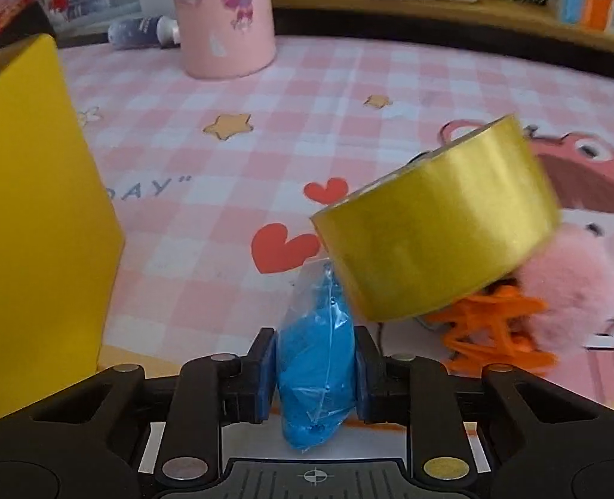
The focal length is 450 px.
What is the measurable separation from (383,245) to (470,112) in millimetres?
219

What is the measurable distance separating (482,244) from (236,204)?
0.150 metres

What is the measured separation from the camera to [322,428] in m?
0.118

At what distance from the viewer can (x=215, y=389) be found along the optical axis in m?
0.085

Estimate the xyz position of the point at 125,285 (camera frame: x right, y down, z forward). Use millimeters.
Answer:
(-89, 18, 206)

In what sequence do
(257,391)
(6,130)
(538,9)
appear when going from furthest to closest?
(538,9) > (6,130) > (257,391)

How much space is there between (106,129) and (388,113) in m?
0.215

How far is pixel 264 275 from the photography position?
0.678 feet

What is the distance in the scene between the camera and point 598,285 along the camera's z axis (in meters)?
0.121

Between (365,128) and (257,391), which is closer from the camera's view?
(257,391)

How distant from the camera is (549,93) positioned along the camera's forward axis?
324mm

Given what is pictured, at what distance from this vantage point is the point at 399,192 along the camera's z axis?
0.126 metres

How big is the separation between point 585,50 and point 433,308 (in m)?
0.403

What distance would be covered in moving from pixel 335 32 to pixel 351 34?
1.6 cm

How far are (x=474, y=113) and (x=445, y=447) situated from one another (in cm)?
28.8

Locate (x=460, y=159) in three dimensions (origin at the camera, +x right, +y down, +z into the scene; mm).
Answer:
(44, -26, 122)

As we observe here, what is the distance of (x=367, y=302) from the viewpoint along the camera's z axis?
0.478 feet

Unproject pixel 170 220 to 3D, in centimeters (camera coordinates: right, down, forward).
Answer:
(-7.5, -1.5, 23.7)

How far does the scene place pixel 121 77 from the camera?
0.383 m

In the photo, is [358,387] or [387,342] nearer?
[358,387]

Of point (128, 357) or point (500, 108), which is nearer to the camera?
point (128, 357)

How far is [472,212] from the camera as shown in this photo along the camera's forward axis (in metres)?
0.123

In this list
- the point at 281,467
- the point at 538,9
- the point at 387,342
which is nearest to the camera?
the point at 281,467
